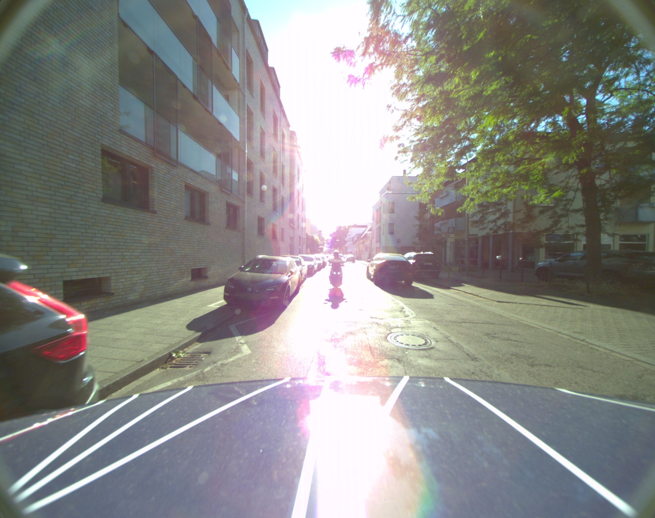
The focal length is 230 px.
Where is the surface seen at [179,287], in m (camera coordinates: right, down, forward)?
(-4.93, 0.86, 7.60)

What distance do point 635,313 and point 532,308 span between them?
8.32 feet

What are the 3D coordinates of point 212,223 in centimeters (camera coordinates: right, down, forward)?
(-477, -154, 945)

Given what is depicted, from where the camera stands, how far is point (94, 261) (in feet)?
16.5

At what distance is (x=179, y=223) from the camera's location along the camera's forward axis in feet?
24.9

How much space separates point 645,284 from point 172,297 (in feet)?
54.4

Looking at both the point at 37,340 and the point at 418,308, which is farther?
the point at 418,308

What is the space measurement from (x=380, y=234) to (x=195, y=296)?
31300 millimetres

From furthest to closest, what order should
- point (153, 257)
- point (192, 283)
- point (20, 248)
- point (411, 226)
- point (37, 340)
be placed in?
point (411, 226) > point (192, 283) > point (153, 257) > point (20, 248) > point (37, 340)

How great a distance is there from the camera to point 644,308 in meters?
7.44

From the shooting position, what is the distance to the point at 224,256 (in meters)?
10.3

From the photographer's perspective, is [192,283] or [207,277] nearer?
[192,283]

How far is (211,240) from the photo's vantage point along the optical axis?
30.6 feet

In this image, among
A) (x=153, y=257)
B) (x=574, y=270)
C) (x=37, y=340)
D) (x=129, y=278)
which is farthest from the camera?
(x=574, y=270)

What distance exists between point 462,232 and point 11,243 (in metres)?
25.6

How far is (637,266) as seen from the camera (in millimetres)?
8708

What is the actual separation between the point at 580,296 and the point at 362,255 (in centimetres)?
5691

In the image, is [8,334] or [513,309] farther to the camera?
[513,309]

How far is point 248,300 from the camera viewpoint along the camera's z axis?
593 centimetres

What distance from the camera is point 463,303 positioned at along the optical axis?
8.86 meters

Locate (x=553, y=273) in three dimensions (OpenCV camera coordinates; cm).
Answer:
(1116, 59, 1144)

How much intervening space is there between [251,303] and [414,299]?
6389 millimetres

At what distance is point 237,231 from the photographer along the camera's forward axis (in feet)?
38.5
